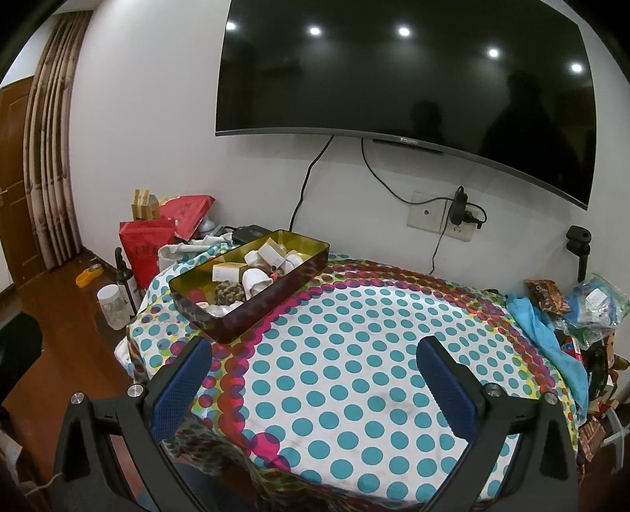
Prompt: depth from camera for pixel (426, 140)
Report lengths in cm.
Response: 39.6 cm or so.

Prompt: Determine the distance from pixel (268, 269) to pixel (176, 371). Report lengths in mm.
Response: Roughly 390 mm in a straight line.

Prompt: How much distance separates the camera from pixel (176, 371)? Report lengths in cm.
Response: Pixel (176, 371) sits about 7.5 cm away.

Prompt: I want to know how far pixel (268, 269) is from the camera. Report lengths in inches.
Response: Approximately 18.2 in.

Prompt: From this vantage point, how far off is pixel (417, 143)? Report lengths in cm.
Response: The camera is 40.4 cm from pixel (417, 143).

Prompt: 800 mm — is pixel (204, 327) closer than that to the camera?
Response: yes

